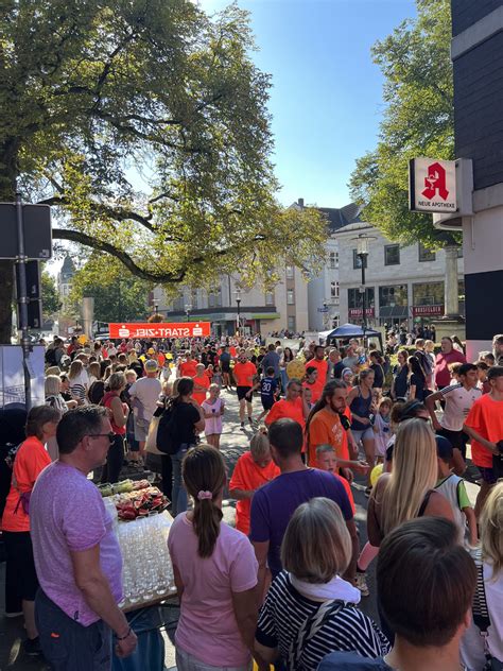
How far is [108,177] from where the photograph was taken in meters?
11.7

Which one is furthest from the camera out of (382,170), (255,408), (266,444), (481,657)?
(382,170)

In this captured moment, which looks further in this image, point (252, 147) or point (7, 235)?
point (252, 147)

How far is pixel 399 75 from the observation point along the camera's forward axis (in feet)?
78.8

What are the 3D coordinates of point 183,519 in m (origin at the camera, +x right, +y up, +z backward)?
(-0.34, -0.91, -2.62)

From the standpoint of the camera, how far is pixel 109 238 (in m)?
14.6

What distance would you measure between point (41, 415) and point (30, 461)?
0.35 meters

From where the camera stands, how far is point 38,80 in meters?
10.1

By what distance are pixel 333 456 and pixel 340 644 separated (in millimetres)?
2688

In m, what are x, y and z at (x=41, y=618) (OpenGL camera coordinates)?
(-1.00, -1.35, -2.54)

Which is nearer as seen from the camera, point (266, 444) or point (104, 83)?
point (266, 444)

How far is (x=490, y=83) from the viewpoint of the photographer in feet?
40.2

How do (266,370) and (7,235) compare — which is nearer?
(7,235)

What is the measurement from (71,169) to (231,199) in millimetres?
3861

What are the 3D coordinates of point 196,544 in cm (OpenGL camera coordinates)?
(-25, -97, -248)

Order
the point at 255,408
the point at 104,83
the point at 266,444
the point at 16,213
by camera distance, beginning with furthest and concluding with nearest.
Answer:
the point at 255,408
the point at 104,83
the point at 16,213
the point at 266,444

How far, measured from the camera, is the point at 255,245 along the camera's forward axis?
14703 millimetres

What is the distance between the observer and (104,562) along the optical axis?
2.65 meters

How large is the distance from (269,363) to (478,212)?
21.1ft

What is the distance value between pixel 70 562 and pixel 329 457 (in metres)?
2.43

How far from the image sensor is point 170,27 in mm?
10711

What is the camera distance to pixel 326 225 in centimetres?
1678

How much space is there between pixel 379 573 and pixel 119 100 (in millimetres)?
11368
